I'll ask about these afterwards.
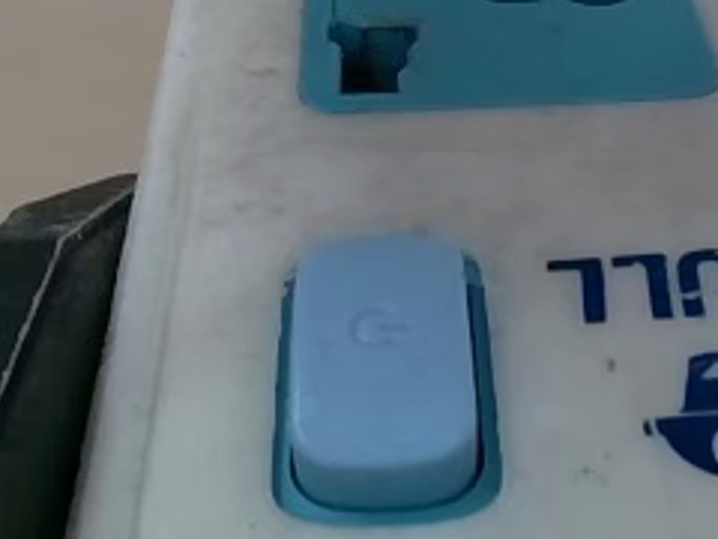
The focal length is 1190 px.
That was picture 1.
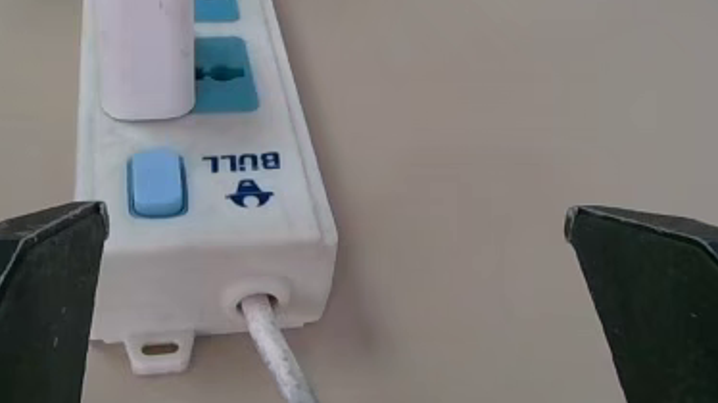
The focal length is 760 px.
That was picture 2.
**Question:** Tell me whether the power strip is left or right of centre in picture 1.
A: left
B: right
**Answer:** B

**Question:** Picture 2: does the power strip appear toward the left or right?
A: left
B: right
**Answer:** A

